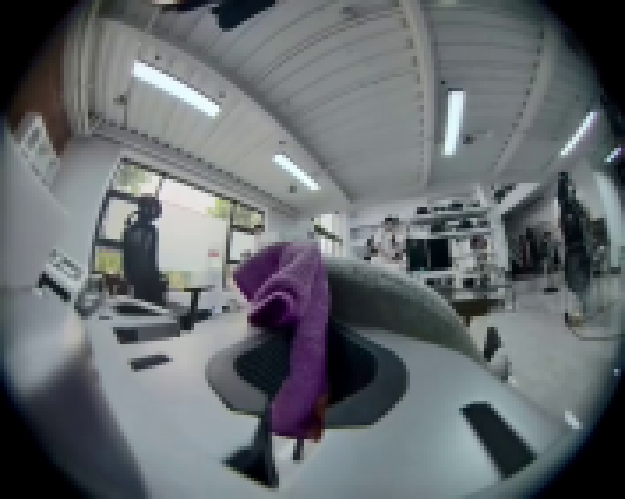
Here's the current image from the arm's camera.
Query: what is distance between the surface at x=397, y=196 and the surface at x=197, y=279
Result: 5.16 meters
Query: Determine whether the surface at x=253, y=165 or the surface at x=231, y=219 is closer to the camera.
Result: The surface at x=253, y=165
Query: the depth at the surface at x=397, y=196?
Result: 3.43 meters
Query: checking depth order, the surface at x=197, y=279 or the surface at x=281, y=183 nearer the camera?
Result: The surface at x=197, y=279
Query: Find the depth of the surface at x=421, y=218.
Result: 2.65 meters
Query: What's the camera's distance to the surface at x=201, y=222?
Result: 2.89 meters
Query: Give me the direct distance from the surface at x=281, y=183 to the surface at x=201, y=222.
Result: 2.10 meters
